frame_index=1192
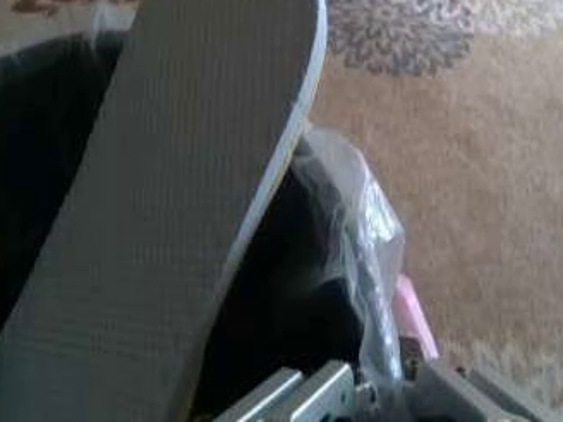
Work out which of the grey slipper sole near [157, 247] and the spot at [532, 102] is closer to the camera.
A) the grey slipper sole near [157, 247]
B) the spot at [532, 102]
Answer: A
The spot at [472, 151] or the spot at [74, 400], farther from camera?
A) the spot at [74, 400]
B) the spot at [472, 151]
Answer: B
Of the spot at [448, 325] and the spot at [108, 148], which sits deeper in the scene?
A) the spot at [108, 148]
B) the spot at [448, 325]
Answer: B
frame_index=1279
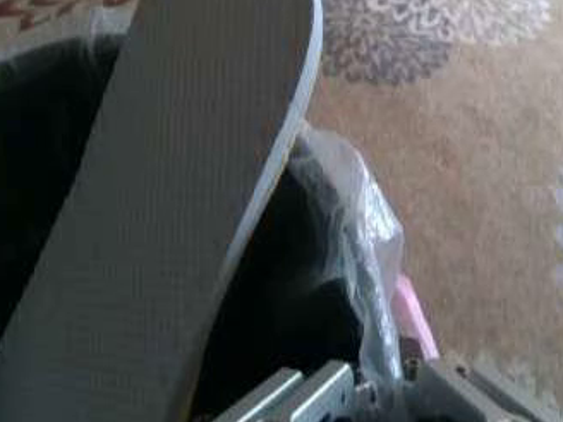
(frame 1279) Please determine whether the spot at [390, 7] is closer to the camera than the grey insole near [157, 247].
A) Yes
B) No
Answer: B
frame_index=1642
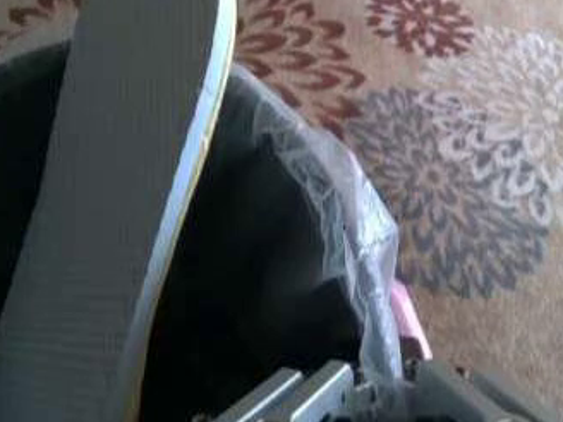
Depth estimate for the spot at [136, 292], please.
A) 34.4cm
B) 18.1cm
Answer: B
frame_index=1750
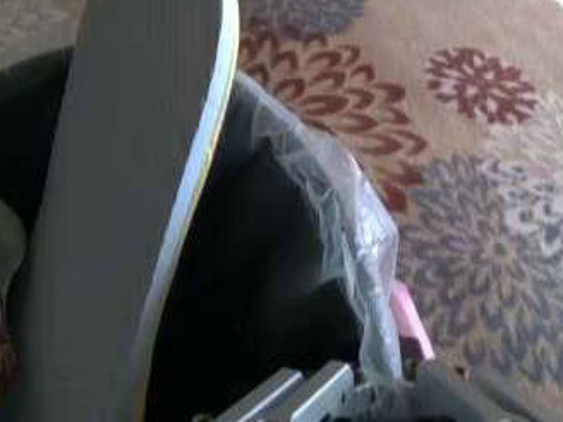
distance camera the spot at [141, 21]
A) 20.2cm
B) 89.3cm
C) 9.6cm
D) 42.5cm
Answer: A
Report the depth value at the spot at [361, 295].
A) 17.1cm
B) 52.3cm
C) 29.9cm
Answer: A
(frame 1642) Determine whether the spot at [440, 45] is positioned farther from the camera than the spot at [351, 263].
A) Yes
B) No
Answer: A
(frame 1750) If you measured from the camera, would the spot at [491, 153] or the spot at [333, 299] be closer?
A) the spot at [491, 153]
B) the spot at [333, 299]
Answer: B
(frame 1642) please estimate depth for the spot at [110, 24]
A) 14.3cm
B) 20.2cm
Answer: B
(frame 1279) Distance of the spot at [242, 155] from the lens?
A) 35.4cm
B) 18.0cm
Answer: B
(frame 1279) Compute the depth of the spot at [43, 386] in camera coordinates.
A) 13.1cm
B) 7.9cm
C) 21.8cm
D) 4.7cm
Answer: C
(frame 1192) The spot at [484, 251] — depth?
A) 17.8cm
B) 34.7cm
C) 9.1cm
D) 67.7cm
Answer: D
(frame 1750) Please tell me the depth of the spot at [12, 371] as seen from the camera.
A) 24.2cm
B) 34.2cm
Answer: A
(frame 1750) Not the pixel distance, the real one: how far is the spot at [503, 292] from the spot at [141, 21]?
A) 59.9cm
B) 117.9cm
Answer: A
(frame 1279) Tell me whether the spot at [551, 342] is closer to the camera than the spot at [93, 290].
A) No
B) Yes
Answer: A
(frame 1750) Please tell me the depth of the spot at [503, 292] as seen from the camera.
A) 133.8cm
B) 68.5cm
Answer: B
